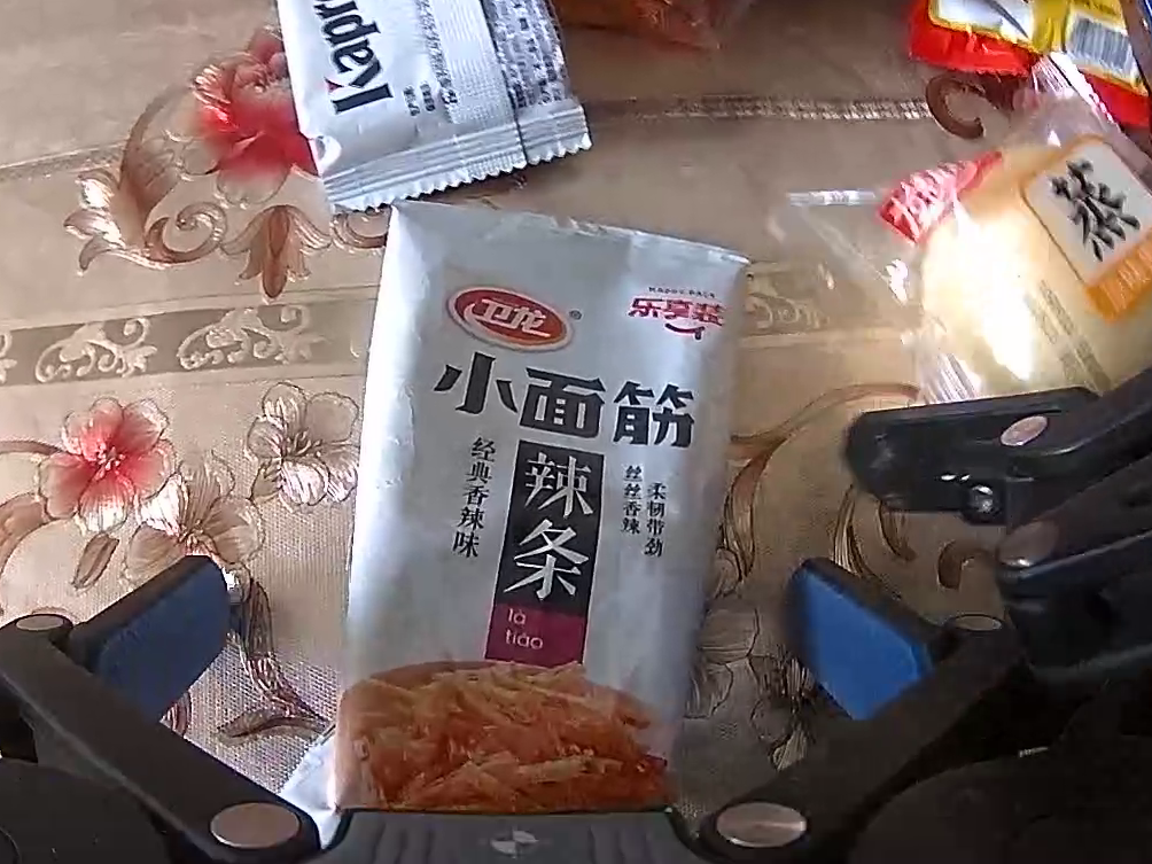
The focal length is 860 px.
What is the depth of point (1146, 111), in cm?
18.6
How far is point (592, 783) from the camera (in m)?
0.11
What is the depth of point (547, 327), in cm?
15.6
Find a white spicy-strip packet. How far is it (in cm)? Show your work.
Location: (550, 370)
Edges: (359, 501), (715, 538)
Span in pixels = sqrt((715 - 359)^2 + (538 - 501)^2) = 358 px
Real span: about 5.9 cm
Depth = focal length * real span / span in pixels = 860 * 5.9 / 358 = 14.2 cm
